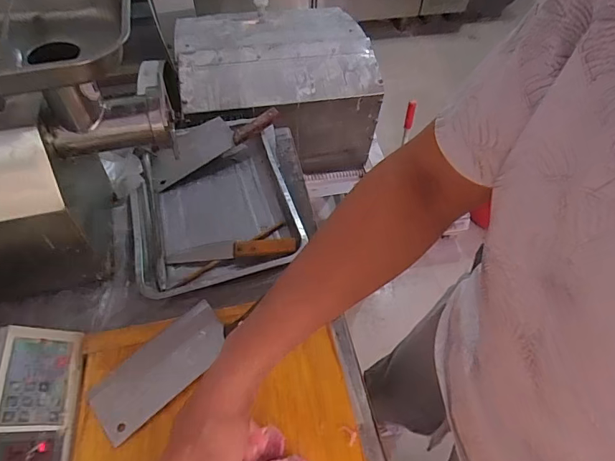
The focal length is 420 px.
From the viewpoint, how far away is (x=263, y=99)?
1.048 metres

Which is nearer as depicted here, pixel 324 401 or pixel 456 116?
pixel 456 116

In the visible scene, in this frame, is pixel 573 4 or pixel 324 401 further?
pixel 324 401

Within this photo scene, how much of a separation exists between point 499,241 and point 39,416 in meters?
0.596

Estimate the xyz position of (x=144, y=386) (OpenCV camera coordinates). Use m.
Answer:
(-0.219, 0.208, 0.593)

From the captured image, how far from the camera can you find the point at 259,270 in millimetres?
721

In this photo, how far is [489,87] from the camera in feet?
0.903

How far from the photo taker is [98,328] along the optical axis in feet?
2.225

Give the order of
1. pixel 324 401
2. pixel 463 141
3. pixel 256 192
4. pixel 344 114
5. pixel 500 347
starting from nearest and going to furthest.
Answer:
pixel 463 141 → pixel 500 347 → pixel 324 401 → pixel 256 192 → pixel 344 114

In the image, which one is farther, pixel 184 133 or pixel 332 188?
pixel 332 188

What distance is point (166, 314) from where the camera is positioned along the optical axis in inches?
28.01

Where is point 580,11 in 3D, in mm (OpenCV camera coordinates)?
(146, -117, 212)

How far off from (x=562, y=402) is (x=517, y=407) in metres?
0.077

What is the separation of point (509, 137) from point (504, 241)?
90 millimetres

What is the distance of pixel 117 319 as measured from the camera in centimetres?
69.0

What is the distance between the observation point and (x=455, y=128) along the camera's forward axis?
1.002 feet

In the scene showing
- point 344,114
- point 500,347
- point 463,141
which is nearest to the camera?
point 463,141

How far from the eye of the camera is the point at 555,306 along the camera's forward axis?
11.24 inches

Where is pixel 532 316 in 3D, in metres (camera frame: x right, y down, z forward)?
(0.166, 0.062, 0.312)

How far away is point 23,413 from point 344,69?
0.982m

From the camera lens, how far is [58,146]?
57.1 cm

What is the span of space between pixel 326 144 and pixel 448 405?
0.899 metres

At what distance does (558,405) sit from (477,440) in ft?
0.639
